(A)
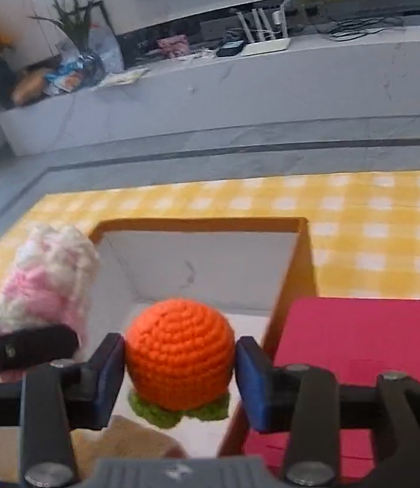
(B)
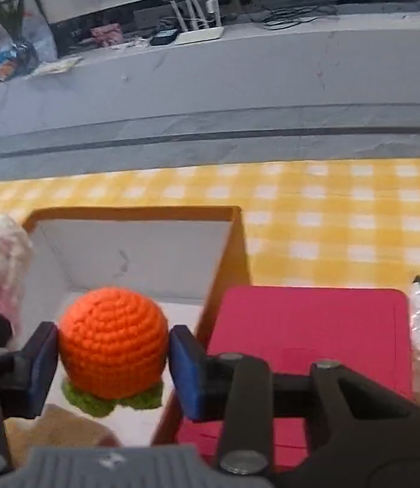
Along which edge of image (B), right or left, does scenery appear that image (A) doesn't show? right
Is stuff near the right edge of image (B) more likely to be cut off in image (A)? yes
